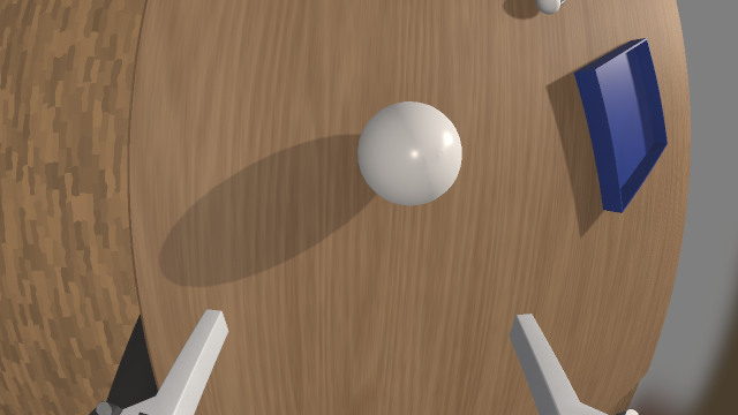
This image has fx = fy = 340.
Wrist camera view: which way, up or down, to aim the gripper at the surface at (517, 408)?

down

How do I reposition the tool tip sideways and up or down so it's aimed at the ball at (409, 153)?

0.018 m right, 0.039 m up

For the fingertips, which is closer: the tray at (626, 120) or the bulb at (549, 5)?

the bulb

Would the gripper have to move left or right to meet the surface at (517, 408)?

right

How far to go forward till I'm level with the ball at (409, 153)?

roughly 0.072 m

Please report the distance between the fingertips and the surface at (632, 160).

roughly 0.440 m

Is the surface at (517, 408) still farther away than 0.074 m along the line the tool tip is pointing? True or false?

true

